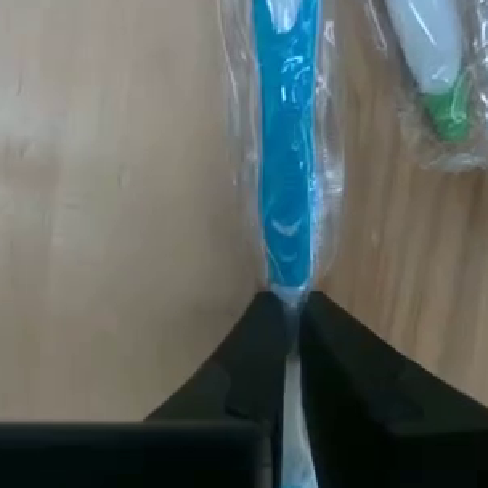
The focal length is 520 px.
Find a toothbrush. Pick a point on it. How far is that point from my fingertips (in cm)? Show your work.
Where the fingertips would meet: pixel (297, 315), depth ≈ 11.0 cm
Toothbrush: pixel (418, 29), depth ≈ 10.3 cm
Ahead = object depth − fingertip depth = 10.3 − 11.0 = -0.7 cm
Right of the fingertips ≈ 2.3 cm
Down from the fingertips ≈ -5.8 cm
Straight-line distance = √(ahead² + right² + down²) = √((-0.7)² + 2.3² + (-5.8)²) = 6.3 cm
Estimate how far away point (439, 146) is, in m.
0.109
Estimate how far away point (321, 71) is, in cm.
10.9
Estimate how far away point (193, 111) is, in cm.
10.5
